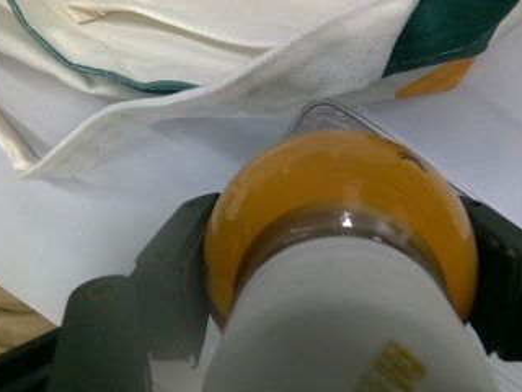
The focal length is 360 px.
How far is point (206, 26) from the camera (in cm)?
15.0
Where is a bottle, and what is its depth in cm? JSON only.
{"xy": [341, 253], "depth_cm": 6.0}
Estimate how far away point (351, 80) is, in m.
0.106
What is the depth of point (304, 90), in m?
0.111
